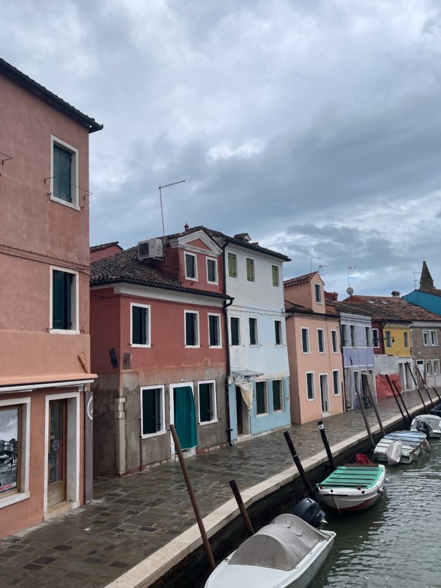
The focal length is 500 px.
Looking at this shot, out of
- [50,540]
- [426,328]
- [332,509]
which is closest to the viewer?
[50,540]

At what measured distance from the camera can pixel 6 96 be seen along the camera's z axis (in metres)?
10.4

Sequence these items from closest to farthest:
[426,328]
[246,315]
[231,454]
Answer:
1. [231,454]
2. [246,315]
3. [426,328]

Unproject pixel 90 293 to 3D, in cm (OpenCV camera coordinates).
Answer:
(-411, -1, 1558)

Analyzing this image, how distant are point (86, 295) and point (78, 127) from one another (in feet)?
14.2

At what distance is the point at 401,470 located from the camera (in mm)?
19796

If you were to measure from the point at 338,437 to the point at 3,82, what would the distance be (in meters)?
18.5

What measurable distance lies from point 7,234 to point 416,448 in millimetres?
19102

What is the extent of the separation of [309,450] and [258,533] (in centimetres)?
971

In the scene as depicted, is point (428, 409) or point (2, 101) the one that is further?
point (428, 409)

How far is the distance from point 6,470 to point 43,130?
7.48m

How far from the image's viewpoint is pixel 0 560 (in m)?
8.42

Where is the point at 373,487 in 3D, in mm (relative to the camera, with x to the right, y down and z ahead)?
(4364, 5530, 14421)

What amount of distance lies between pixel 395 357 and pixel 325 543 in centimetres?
3325

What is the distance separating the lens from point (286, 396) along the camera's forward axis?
25179 millimetres

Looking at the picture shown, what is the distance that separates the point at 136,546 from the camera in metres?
9.12

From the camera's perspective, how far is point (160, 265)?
19394mm

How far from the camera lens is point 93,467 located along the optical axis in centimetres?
1523

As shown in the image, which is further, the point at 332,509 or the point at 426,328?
the point at 426,328

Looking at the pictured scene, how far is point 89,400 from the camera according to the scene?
1206cm

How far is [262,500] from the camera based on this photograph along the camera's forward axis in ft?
41.7

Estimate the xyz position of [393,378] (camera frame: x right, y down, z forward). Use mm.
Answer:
(14165, 6951, 41281)

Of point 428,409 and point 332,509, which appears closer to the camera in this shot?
point 332,509
